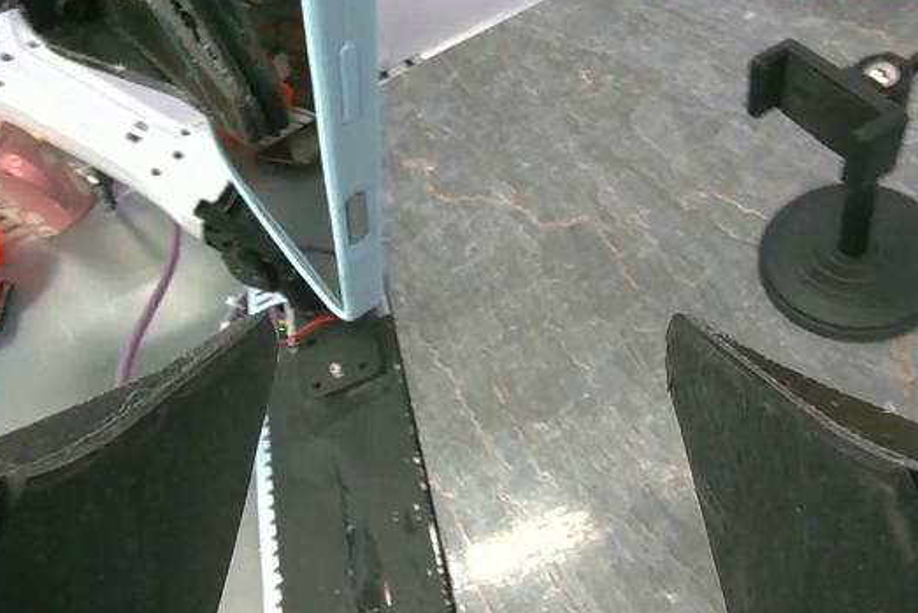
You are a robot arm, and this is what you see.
Question: How far off is the phone stand at (x=855, y=253) from whoever took this picture (inches)? Number only.
Answer: 16.6

Question: Side of the phone stand at (x=855, y=253) with respect to the end effector: left or right?
Answer: right

